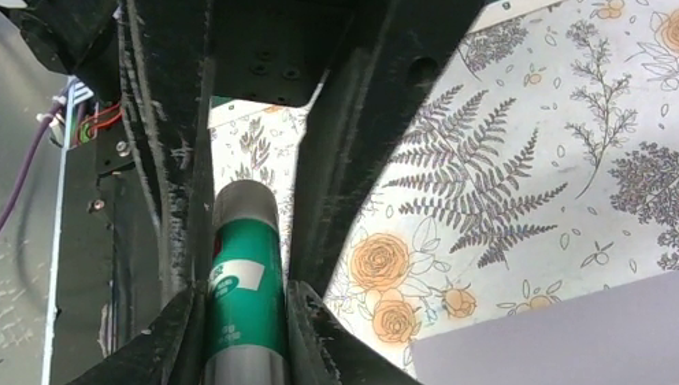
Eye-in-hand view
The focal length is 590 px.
closest between the point at column 379, row 34 and the point at column 563, row 52: the point at column 379, row 34
farther target (the point at column 351, row 48, the point at column 457, row 378): the point at column 457, row 378
the point at column 81, row 221/the point at column 598, row 341 farther from lens: the point at column 81, row 221
camera-to-point at column 382, row 132 distance: 14.4 centimetres
3D dist the point at column 379, row 34 to the point at column 81, row 221: 43.1 centimetres
